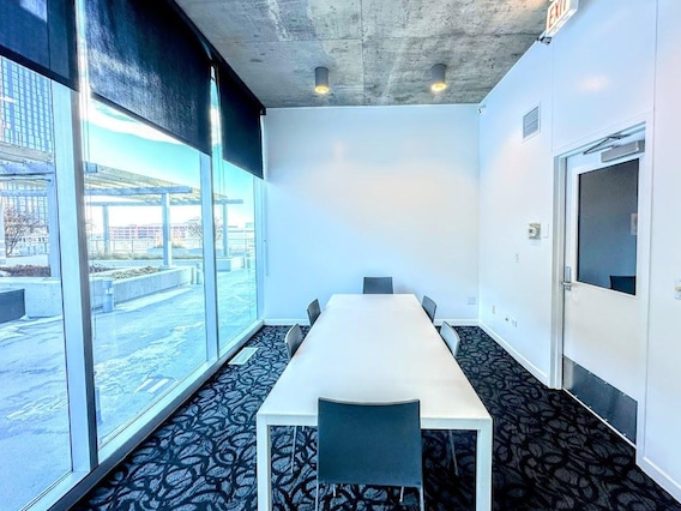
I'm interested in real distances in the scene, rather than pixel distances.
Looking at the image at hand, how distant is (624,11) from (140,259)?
3786 millimetres

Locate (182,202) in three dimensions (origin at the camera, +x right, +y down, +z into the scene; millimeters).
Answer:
(-1494, -517, 3131)

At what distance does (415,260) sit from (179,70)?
138 inches

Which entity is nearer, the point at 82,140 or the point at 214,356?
the point at 82,140

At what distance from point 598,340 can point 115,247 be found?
3595mm

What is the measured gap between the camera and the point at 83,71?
5.84ft

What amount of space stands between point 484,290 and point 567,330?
1.62 meters

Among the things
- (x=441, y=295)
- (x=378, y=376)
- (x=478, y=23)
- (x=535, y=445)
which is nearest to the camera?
(x=378, y=376)

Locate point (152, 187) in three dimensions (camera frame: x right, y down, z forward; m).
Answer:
(-1.54, -0.57, 2.71)

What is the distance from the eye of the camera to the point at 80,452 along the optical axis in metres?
1.96

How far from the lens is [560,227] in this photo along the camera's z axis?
272 cm

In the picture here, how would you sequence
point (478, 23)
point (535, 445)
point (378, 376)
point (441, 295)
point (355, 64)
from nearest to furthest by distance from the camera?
1. point (378, 376)
2. point (535, 445)
3. point (478, 23)
4. point (355, 64)
5. point (441, 295)

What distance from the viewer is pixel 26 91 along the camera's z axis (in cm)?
164

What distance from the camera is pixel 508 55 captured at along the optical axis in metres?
3.16

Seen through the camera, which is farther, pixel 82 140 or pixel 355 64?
pixel 355 64

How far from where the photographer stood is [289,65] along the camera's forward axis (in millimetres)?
3404

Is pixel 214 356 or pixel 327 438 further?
pixel 214 356

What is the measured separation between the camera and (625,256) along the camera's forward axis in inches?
83.0

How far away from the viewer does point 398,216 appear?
15.0 ft

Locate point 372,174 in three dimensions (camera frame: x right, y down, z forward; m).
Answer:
(0.48, -1.17, 4.55)

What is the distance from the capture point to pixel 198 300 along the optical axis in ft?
11.2

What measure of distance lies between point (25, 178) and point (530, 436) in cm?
341

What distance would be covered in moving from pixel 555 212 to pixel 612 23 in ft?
4.59
